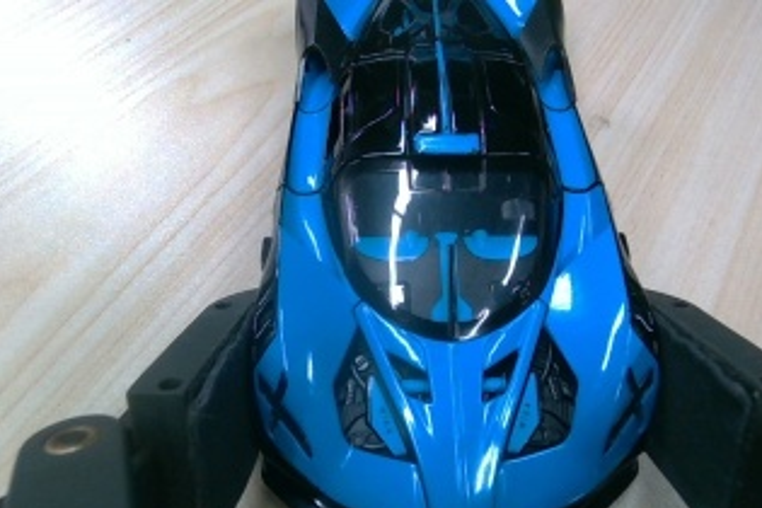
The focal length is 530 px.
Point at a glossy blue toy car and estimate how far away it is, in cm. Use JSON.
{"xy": [455, 364], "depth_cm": 8.5}
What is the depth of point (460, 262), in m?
0.092
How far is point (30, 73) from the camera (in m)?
0.154
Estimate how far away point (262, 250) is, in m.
0.119
